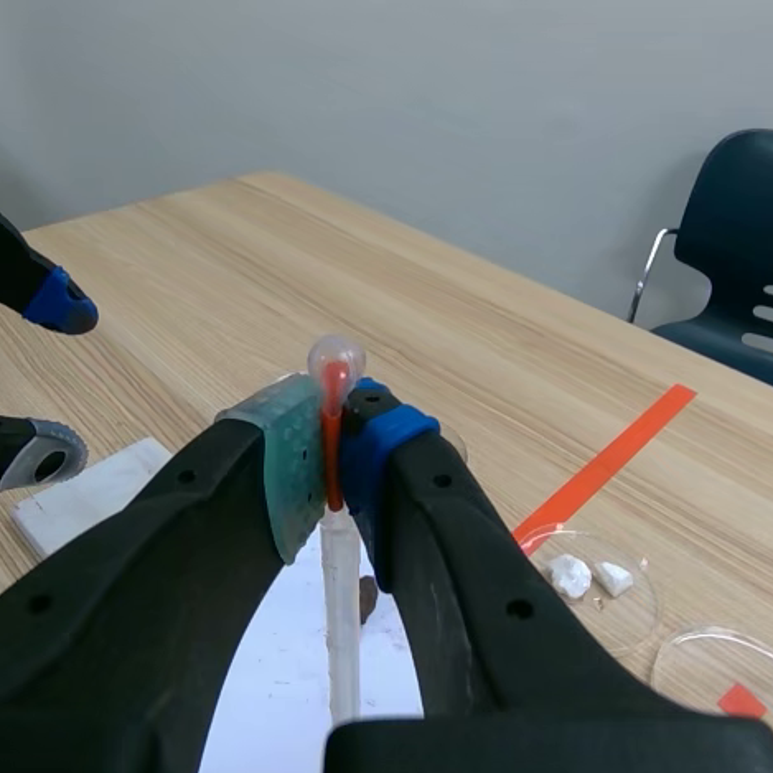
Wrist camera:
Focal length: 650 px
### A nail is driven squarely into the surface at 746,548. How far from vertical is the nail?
~0 deg

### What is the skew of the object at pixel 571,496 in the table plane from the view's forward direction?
~44 deg

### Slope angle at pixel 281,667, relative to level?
~1 deg

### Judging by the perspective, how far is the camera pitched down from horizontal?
~37 deg

